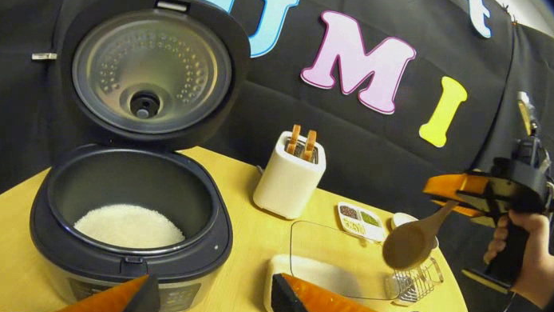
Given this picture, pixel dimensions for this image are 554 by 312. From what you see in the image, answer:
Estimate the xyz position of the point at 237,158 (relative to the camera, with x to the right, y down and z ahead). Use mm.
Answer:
(-134, 11, 861)

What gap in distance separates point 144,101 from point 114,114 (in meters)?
0.05

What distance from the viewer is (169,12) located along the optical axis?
0.21 meters

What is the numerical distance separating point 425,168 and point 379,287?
2.067 feet

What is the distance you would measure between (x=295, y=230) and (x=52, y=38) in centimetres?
106.3

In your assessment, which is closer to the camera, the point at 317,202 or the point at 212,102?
the point at 212,102

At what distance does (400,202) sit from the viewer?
0.94 metres

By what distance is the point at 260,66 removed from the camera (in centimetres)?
76.0

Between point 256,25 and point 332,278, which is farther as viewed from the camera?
point 256,25

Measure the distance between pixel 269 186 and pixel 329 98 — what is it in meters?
0.42

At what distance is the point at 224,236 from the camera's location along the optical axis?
0.26 meters

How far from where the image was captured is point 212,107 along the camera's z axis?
0.34 m

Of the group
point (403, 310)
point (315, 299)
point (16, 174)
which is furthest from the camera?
point (16, 174)

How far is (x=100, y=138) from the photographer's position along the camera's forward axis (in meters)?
0.30

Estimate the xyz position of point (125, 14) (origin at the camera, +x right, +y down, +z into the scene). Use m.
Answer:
(-0.144, -0.171, 0.192)

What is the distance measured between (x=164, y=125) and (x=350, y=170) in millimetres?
709

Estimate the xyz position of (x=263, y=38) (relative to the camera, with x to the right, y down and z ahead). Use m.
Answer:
(-0.024, -0.418, 0.725)

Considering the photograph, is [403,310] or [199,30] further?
[403,310]

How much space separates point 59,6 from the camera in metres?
0.50

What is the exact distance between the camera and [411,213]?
3.143 ft

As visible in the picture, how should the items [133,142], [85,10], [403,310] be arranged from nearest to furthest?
[85,10]
[133,142]
[403,310]

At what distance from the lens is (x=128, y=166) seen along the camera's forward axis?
1.057ft

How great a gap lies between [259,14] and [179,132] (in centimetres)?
59.0
